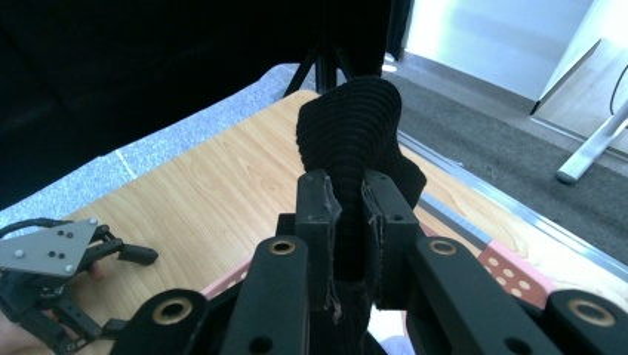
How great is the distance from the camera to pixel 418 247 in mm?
70

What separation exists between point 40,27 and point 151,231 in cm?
86.1

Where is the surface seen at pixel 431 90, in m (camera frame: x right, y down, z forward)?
(0.586, -0.427, 1.592)

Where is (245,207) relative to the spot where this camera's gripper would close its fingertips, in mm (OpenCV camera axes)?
(-103, 36, 331)

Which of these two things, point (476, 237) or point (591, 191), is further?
point (591, 191)

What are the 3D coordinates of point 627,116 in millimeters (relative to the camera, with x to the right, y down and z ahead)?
(1180, -230, 1205)

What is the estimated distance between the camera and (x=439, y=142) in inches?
53.72

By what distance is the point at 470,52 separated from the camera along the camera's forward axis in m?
1.483

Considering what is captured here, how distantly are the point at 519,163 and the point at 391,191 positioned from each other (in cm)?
140.9

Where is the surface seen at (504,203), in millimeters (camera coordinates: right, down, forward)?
(682, 94, 1143)

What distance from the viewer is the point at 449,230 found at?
1.094 feet

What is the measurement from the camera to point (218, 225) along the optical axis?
427mm

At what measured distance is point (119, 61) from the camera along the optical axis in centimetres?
104.4

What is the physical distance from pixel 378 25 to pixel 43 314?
1.234m

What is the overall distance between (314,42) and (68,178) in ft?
3.993

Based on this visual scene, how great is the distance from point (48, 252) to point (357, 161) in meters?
0.295

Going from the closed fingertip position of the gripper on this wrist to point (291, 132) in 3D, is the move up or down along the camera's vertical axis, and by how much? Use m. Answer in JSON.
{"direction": "up", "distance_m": 0.081}

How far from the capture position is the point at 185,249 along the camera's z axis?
407 mm

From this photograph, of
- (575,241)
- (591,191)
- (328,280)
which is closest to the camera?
(328,280)

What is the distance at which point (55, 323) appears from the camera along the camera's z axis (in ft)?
0.963

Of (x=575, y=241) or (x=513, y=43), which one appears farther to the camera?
(x=513, y=43)

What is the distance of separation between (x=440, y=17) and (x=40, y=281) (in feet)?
5.555

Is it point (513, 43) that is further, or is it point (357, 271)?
point (513, 43)

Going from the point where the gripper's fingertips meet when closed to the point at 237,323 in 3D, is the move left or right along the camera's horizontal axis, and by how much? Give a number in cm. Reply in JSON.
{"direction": "left", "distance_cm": 2.1}

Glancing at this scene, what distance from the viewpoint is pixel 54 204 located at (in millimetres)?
1292

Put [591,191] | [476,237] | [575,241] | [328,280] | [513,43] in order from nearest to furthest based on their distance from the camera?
[328,280], [476,237], [575,241], [591,191], [513,43]

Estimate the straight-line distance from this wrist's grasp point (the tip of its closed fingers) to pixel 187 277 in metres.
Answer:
0.333
